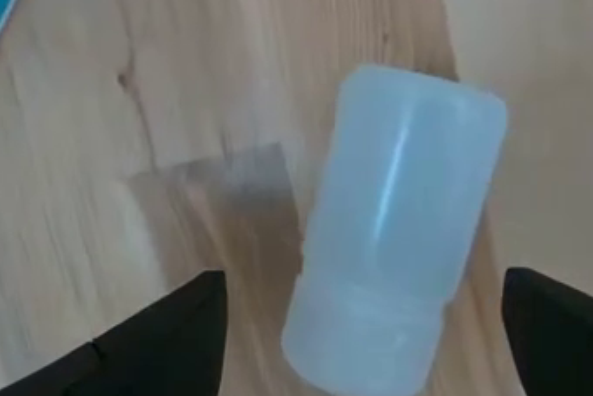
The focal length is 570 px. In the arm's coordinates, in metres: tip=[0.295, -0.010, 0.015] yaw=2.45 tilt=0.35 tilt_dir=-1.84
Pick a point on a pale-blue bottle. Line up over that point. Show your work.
Pale-blue bottle: at (395, 234)
Going straight down, the gripper lands at: (364, 296)
Offset right in the image: about 0.005 m
Offset up in the image: about 0.012 m
Image right, in the arm's axes = (cos(yaw), sin(yaw)) = (cos(2.45), sin(2.45)) = (-0.770, 0.638)
Image up, in the arm's axes = (-sin(yaw), cos(yaw)) = (-0.638, -0.770)
Move = offset right * image right + offset up * image up = 0.005 * (-0.770, 0.638) + 0.012 * (-0.638, -0.770) = (-0.012, -0.006) m
New position = tip + move = (0.295, -0.010) + (-0.012, -0.006) = (0.283, -0.016) m
Length of the move = sqrt((-0.012)^2 + (-0.006)^2) = 0.013 m
Lined up to begin with (within 0.02 m)? 0.013 < 0.02, so yes
